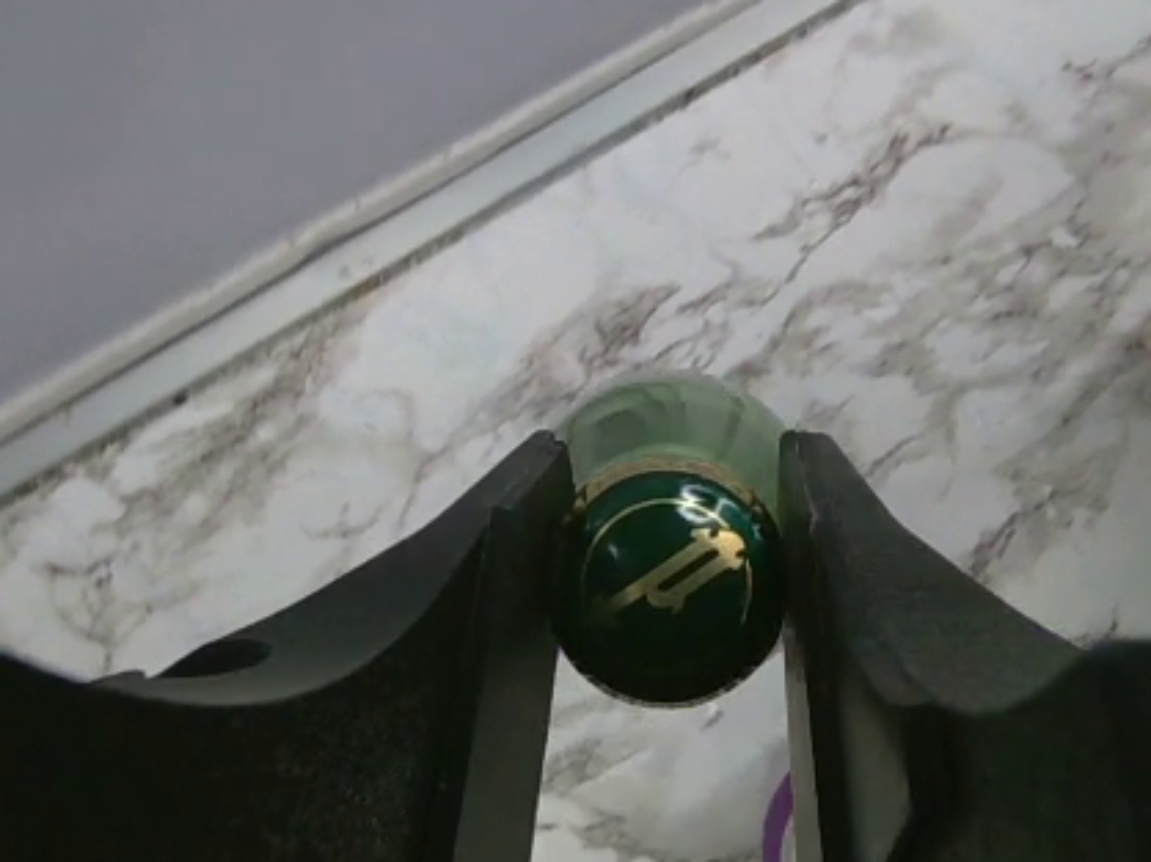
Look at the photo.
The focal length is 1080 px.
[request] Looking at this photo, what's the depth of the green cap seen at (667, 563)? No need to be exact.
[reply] roughly 12 cm
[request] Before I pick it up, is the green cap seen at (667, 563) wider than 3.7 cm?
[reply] no
